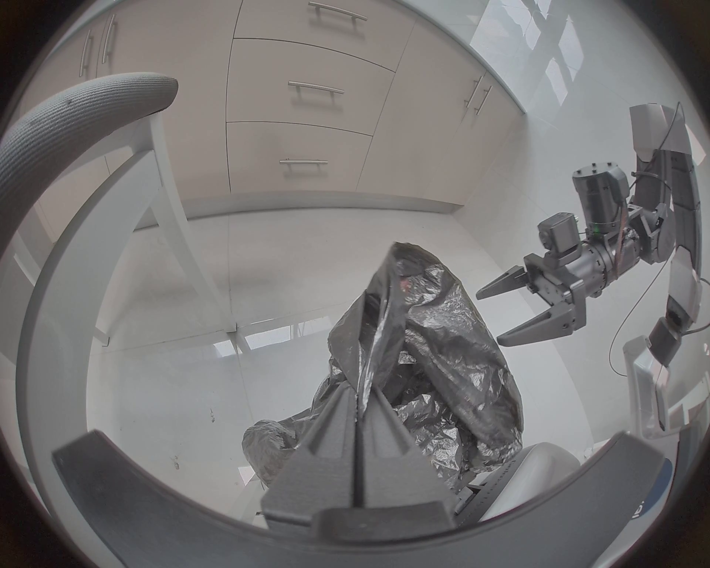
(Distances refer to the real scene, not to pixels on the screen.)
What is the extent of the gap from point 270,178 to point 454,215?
113.4cm

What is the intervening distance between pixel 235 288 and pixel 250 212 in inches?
13.89

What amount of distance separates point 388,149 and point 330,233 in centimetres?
37.9

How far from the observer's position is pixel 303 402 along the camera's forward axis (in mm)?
351

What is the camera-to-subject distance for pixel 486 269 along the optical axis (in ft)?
2.927

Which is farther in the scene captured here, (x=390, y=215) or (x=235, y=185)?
(x=390, y=215)

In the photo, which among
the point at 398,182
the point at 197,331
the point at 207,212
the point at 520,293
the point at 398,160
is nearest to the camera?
the point at 197,331

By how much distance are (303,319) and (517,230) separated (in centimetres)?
112.7

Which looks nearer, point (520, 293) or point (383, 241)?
point (383, 241)

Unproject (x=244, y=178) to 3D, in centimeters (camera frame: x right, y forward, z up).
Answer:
(-34.2, 49.2, 32.9)

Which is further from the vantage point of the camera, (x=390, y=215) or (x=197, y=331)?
(x=390, y=215)

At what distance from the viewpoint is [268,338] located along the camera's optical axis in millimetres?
410

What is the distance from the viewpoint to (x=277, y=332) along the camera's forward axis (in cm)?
42.5

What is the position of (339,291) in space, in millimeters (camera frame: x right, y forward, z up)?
(-45, 545, -19)

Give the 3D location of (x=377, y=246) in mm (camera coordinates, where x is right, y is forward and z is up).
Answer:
(83, 717, 146)

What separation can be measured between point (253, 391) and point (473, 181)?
133.6 centimetres

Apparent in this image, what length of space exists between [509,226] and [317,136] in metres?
1.039

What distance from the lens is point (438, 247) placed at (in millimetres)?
854

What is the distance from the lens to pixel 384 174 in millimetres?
693

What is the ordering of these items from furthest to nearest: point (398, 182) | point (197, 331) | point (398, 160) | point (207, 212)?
point (398, 182) > point (398, 160) > point (207, 212) > point (197, 331)

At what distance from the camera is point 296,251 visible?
23.24 inches

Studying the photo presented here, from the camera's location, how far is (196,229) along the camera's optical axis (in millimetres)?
526

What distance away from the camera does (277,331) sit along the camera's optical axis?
1.399ft
